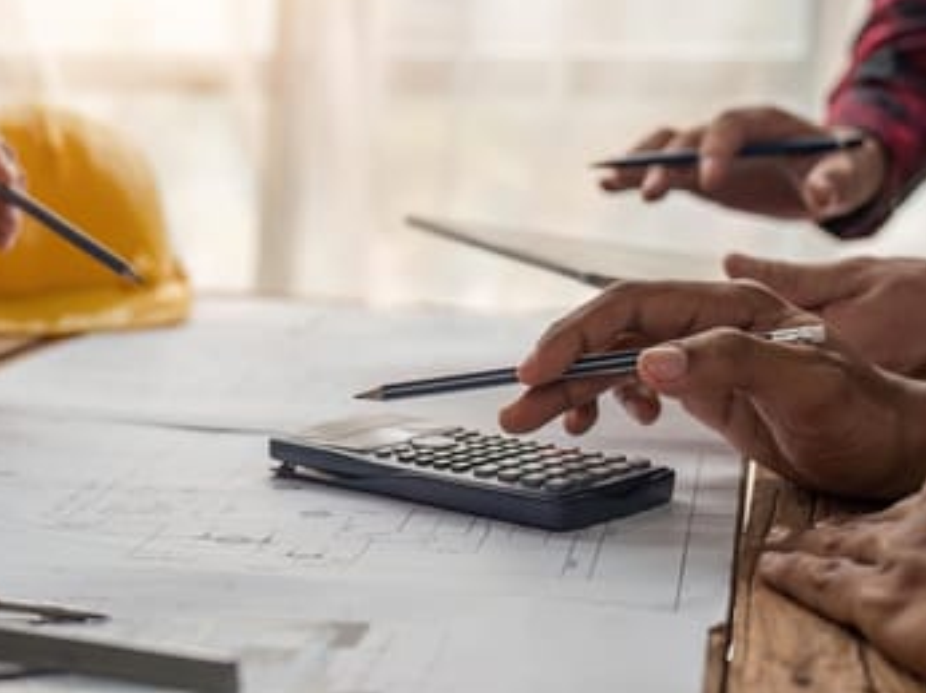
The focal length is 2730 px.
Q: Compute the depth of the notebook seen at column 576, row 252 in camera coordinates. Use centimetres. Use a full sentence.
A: The notebook seen at column 576, row 252 lies at roughly 129 cm from the camera.
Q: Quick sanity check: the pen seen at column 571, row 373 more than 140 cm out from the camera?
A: no
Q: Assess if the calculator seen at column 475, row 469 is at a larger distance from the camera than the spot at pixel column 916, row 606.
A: yes
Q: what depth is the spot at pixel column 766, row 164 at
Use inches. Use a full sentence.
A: The distance from the camera to the spot at pixel column 766, row 164 is 52 in.
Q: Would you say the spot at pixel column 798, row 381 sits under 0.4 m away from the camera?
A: no
